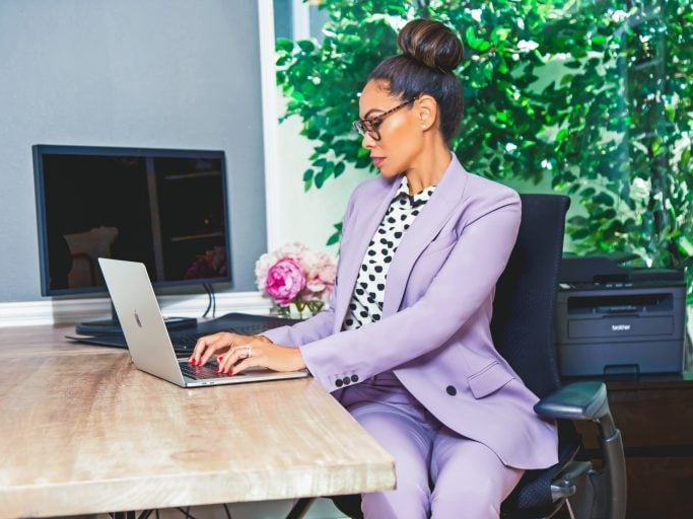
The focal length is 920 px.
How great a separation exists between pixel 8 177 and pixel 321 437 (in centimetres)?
190

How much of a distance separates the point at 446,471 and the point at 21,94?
1783 millimetres

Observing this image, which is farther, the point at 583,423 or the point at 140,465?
the point at 583,423

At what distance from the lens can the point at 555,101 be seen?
3168 millimetres

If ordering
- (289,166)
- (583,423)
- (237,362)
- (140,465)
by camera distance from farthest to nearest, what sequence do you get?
(289,166), (583,423), (237,362), (140,465)

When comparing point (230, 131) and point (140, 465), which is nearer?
point (140, 465)

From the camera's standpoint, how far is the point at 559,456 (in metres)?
1.92

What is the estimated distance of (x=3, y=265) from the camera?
109 inches

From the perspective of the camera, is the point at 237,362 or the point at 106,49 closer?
the point at 237,362

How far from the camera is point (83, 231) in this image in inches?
95.6

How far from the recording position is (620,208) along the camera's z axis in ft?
10.6

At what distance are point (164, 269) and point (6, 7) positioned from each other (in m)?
0.94

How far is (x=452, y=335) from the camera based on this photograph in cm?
191

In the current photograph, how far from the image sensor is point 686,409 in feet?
8.44

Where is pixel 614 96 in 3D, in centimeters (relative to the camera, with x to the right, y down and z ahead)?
(93, -56, 321)

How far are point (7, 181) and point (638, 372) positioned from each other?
1.93 m

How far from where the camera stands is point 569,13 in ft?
10.3

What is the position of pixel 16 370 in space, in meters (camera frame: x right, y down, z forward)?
(-0.66, 0.22, 1.84)

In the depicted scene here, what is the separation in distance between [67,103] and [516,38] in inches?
58.5

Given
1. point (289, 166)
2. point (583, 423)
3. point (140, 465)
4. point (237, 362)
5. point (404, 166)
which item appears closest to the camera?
point (140, 465)

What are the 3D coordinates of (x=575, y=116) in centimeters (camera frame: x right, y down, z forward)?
(79, -49, 318)

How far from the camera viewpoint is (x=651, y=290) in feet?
8.53

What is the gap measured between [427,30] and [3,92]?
1378 mm
